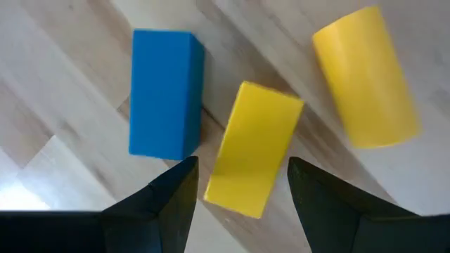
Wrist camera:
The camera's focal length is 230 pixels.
Operator: Would sliding the blue bar at column 164, row 103 rightward in the image start closing the horizontal gap to the yellow bar at column 252, row 147?
Robot: Yes.
Operator: Would panning the wrist camera slightly right bring the yellow cylinder at column 365, row 76 nearer the image centre?
Robot: Yes.
Operator: If this image were a map with north pointing down, which of the blue bar at column 164, row 103 or the yellow bar at column 252, row 147 would lie further north?
Robot: The yellow bar.
Operator: After img = np.fliplr(img), which side of the yellow bar at column 252, row 147 is the blue bar at column 164, row 103 on, left or right?
Robot: Right.
Operator: To make the centring error on the yellow cylinder at column 365, row 76 worse, should the camera be rotated right or left?
Robot: Left.
Operator: If each object's y is its pixel distance from the top edge of the image, which is farther from zero, the yellow cylinder at column 365, row 76 or the yellow bar at column 252, row 147?
Robot: The yellow bar.
